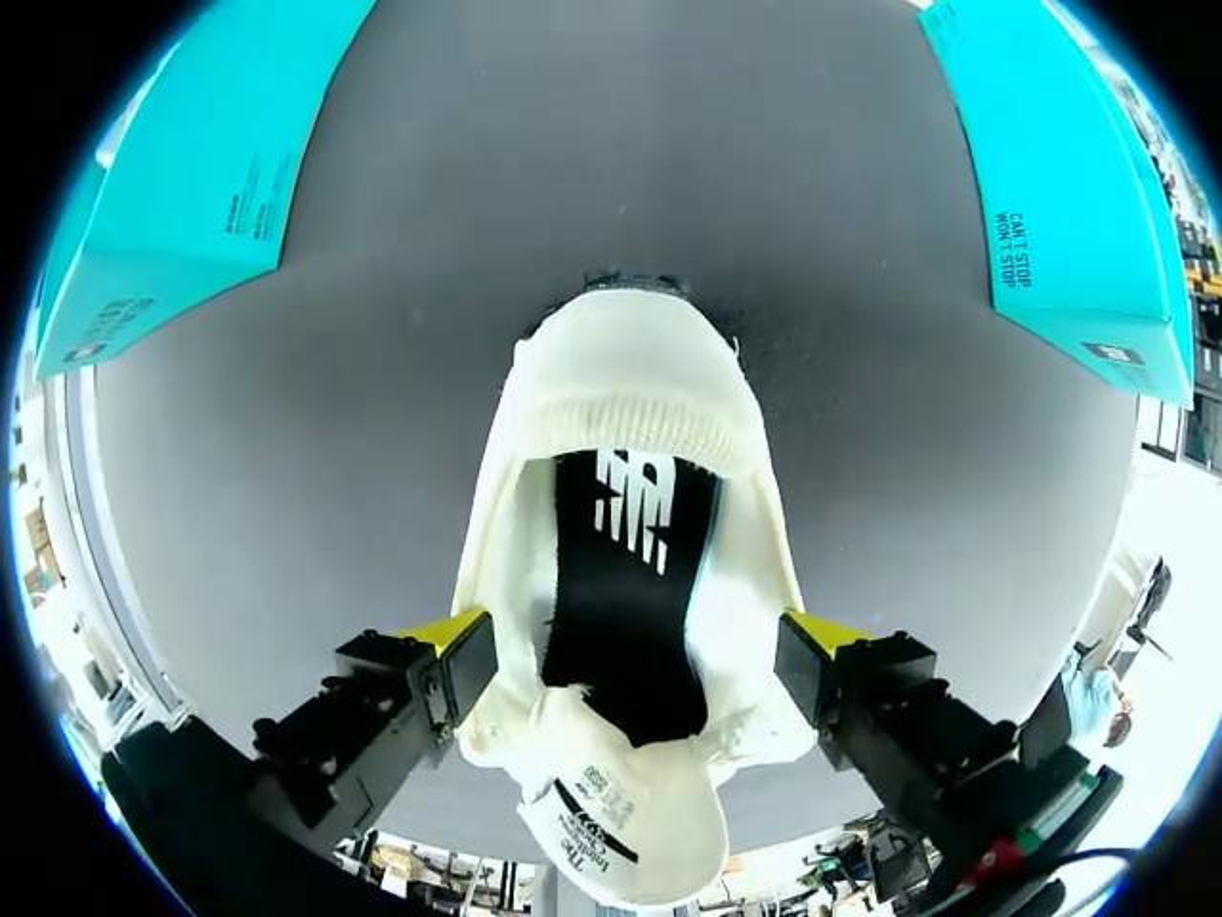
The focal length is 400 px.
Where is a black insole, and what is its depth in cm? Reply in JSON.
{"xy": [634, 511], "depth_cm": 14.3}
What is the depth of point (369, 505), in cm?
17.3
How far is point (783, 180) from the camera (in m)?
0.145
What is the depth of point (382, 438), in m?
0.165
